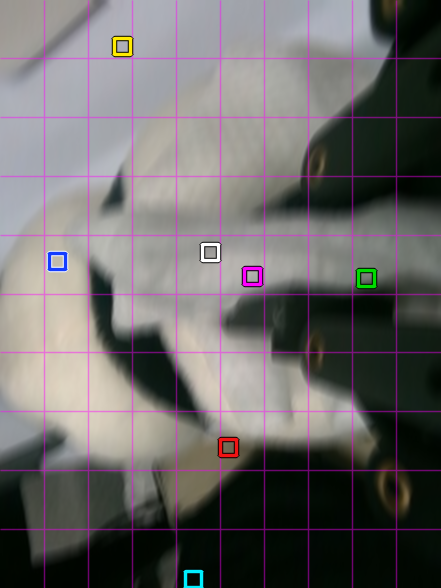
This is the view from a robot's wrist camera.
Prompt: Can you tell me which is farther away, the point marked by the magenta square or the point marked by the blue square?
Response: the point marked by the blue square

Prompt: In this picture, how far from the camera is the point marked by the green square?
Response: approximately 0.078 m

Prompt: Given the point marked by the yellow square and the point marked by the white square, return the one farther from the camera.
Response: the point marked by the yellow square

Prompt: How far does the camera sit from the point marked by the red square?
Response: approximately 0.384 m

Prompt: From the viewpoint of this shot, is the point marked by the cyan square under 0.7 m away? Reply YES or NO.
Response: YES

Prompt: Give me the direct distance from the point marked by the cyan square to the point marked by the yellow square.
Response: approximately 0.437 m

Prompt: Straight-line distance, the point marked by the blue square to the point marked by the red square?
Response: approximately 0.280 m

